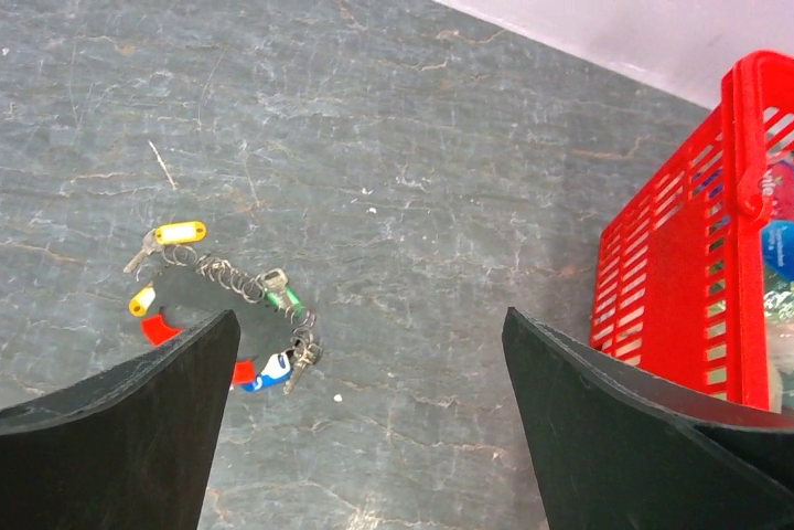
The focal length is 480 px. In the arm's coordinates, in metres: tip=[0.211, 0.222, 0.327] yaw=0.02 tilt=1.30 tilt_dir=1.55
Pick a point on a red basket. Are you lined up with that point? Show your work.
Red basket: pixel (678, 314)
Going straight down, the gripper lands at: (330, 421)
Gap right in the picture ≈ 0.249 m
Gap up in the picture ≈ 0.061 m
Picture right, in the arm's axes = (cos(yaw), sin(yaw)) = (cos(0.02), sin(0.02)) = (1.000, 0.020)
Picture up, in the arm's axes = (-sin(yaw), cos(yaw)) = (-0.020, 1.000)
Move = gap right · picture right + gap up · picture up = 0.249 · (1.000, 0.020) + 0.061 · (-0.020, 1.000) = (0.248, 0.066) m
New position = tip + move = (0.211, 0.222) + (0.248, 0.066) = (0.459, 0.288) m
Length of the move = √(0.248² + 0.066²) = 0.257 m
Lined up (within 0.02 m)? 0.257 ≥ 0.02, so no
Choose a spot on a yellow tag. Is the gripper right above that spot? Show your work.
Yellow tag: pixel (181, 232)
Going straight down, the gripper lands at: (330, 421)
Gap right in the picture ≈ -0.156 m
Gap up in the picture ≈ 0.179 m
Picture right, in the arm's axes = (cos(yaw), sin(yaw)) = (cos(0.02), sin(0.02)) = (1.000, 0.020)
Picture up, in the arm's axes = (-sin(yaw), cos(yaw)) = (-0.020, 1.000)
Move = gap right · picture right + gap up · picture up = -0.156 · (1.000, 0.020) + 0.179 · (-0.020, 1.000) = (-0.160, 0.176) m
New position = tip + move = (0.211, 0.222) + (-0.160, 0.176) = (0.051, 0.398) m
Length of the move = √((-0.160)² + 0.176²) = 0.238 m
Lined up (within 0.02 m)? 0.238 ≥ 0.02, so no
